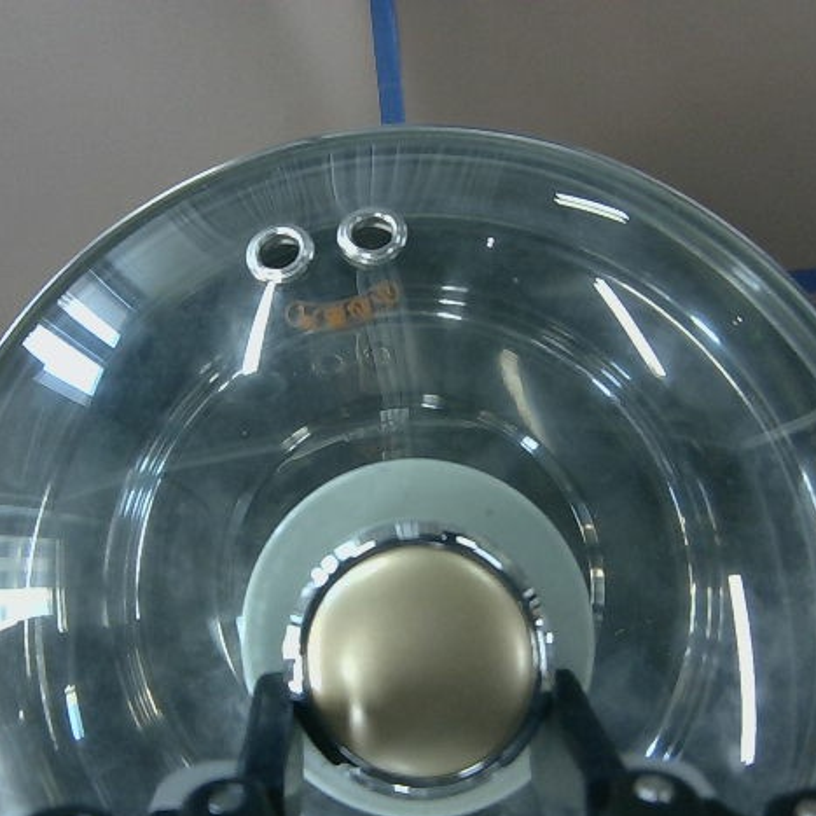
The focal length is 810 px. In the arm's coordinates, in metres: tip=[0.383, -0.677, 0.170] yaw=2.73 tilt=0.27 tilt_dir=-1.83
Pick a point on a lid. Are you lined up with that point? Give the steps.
Lid: at (546, 385)
Where the gripper would land: (414, 717)
Gap right in the picture ~ 0.037 m
Gap up in the picture ~ 0.074 m
Picture right, in the arm's axes = (cos(yaw), sin(yaw)) = (cos(2.73), sin(2.73)) = (-0.916, 0.400)
Picture up, in the arm's axes = (-sin(yaw), cos(yaw)) = (-0.400, -0.916)
Move = gap right * picture right + gap up * picture up = 0.037 * (-0.916, 0.400) + 0.074 * (-0.400, -0.916) = (-0.063, -0.053) m
New position = tip + move = (0.383, -0.677) + (-0.063, -0.053) = (0.320, -0.730) m
Distance to move = sqrt((-0.063)**2 + (-0.053)**2) = 0.082 m
Lined up (within 0.02 m)? 0.082 >= 0.02, so no
